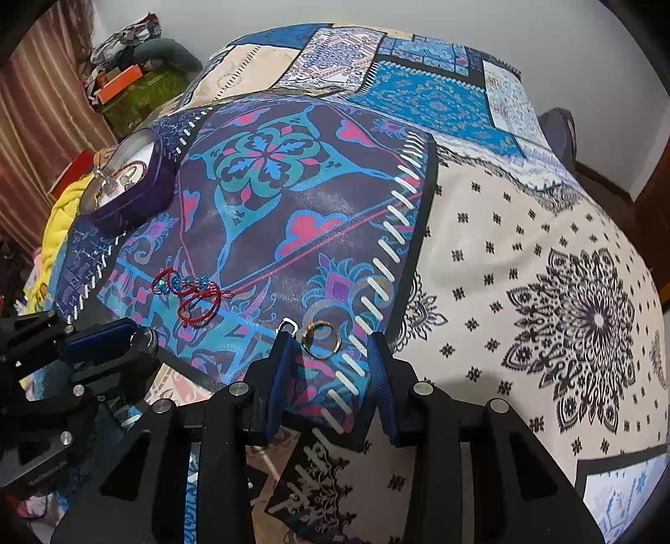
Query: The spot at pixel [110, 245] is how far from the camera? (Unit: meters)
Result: 0.158m.
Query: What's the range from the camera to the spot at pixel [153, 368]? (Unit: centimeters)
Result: 11.5cm.
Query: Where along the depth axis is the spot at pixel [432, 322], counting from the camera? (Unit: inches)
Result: 4.7in.
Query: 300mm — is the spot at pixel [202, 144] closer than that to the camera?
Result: Yes.
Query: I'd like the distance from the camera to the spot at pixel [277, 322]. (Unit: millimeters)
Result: 129mm.
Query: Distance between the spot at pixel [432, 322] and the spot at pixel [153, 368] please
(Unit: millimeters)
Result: 153mm.
